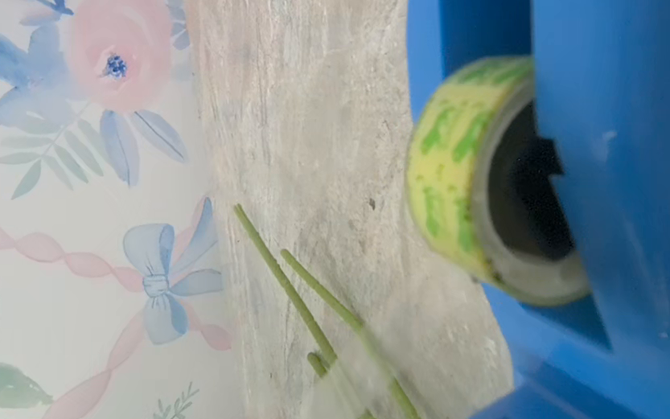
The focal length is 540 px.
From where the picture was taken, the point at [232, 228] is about 0.55 m away.
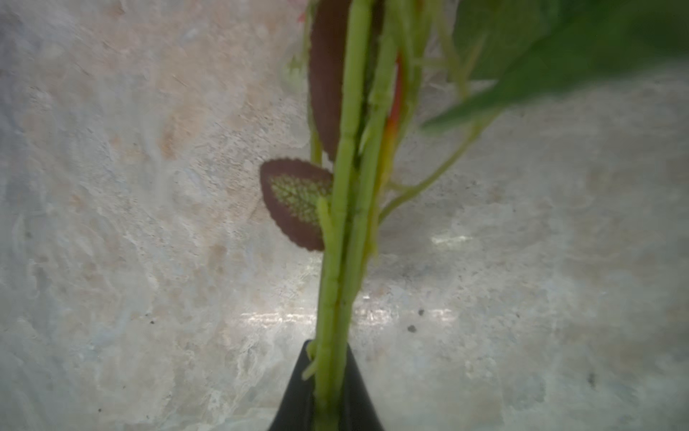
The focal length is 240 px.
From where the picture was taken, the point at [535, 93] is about 0.09 m away.
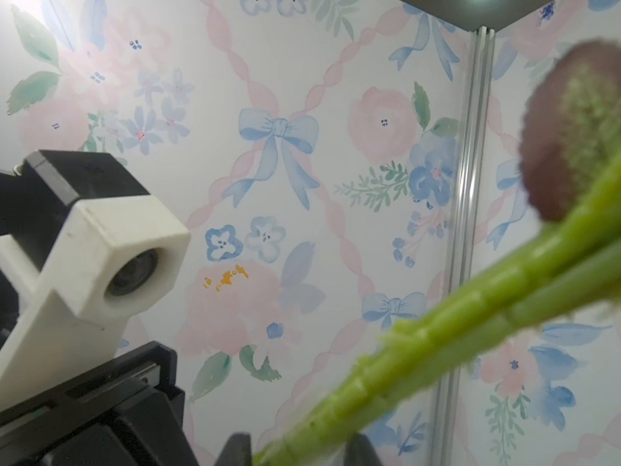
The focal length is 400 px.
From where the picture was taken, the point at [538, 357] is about 0.63 m away.
